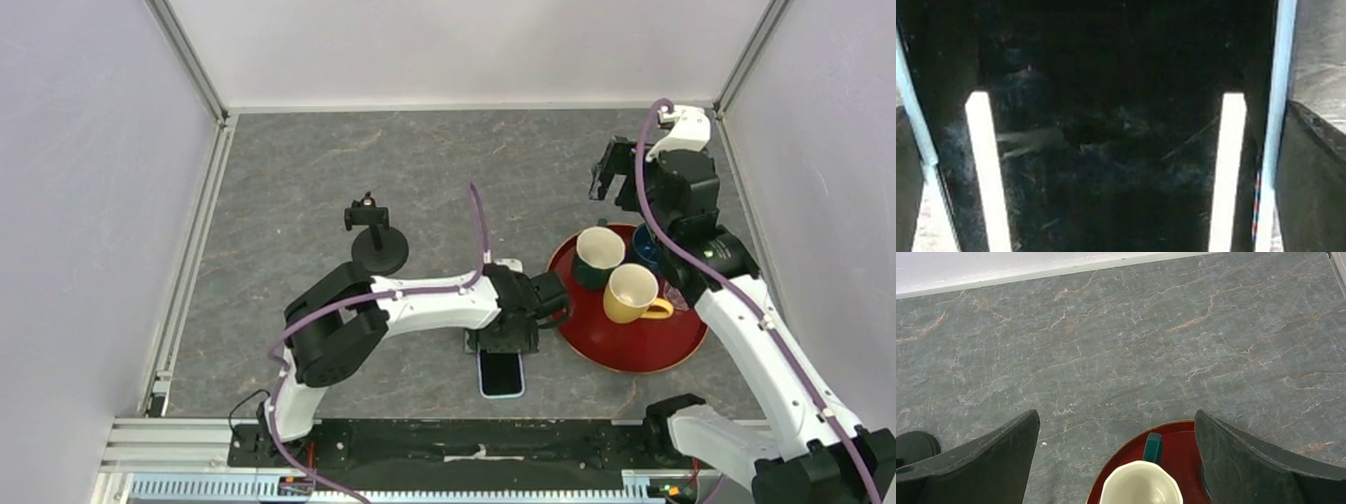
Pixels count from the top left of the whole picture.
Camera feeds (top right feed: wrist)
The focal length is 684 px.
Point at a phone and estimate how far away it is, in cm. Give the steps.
Position in the image: (1080, 89)
Edge pixels: (904, 98), (1289, 77)
Apparent span = √((1289 − 904)² + (98 − 77)²) = 386 px
Physical span ≈ 7.4 cm
Distance = focal length × physical span ÷ apparent span = 684 × 7.4 ÷ 386 = 13.1 cm
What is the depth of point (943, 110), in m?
0.134
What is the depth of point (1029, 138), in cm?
13.8
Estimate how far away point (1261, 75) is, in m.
0.128
